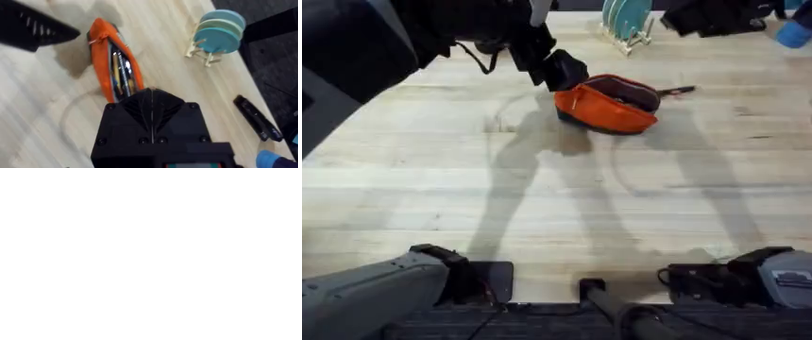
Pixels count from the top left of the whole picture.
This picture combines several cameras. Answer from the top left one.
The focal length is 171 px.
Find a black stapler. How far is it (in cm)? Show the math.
Pixel: (256, 118)
Edge pixels: (234, 99), (276, 141)
Span in pixels = sqrt((276 - 234)^2 + (141 - 99)^2) = 59 px
Real span ≈ 17.4 cm
Distance = focal length * real span / span in pixels = 171 * 17.4 / 59 = 50.4 cm
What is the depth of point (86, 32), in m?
0.421
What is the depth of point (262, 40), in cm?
167.2
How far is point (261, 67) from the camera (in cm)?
167.4
